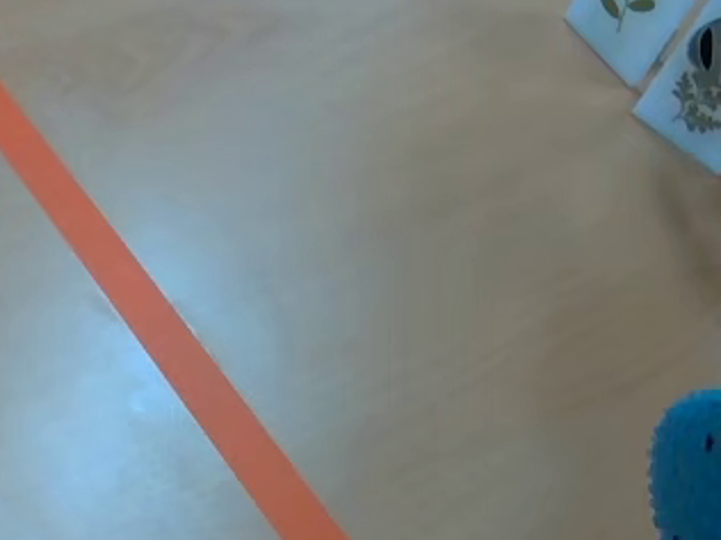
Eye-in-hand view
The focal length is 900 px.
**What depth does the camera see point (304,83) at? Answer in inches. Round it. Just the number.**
17

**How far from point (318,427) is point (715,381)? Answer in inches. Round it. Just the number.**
7

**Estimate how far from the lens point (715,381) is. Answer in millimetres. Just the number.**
390

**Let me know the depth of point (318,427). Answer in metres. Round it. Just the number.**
0.32

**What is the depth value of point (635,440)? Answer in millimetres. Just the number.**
358

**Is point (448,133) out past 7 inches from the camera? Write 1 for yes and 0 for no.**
1

